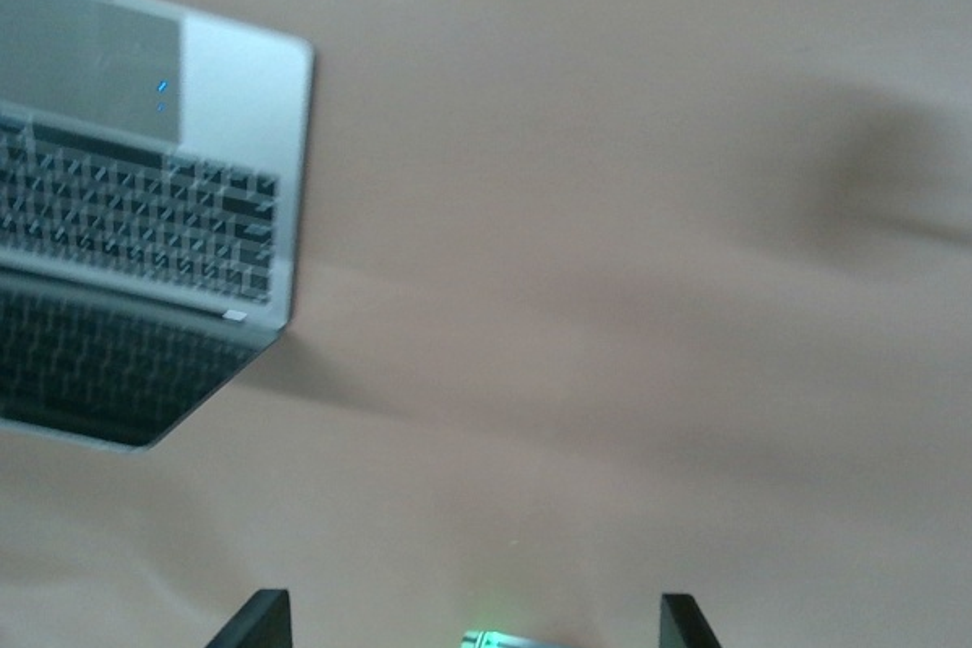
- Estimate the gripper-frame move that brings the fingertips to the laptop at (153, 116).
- Left: 24.6 cm, then up: 21.0 cm, then forward: 30.1 cm.
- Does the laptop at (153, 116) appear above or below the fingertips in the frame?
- Above.
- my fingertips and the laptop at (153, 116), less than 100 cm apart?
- Yes.
